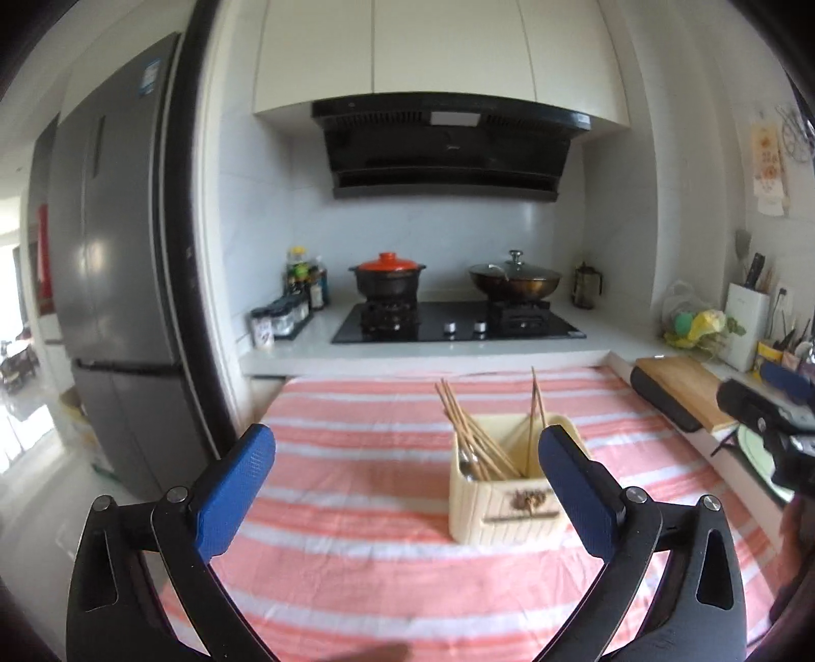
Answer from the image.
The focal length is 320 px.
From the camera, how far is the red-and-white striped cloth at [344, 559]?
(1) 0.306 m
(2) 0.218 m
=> 1
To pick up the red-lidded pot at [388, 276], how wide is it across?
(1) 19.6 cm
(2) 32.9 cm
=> 1
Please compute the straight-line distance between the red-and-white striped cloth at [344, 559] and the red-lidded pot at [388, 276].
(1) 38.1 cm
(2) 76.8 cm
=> 2
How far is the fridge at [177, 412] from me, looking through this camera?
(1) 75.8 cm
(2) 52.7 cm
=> 1
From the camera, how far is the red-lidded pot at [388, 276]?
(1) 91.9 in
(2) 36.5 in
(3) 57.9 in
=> 2
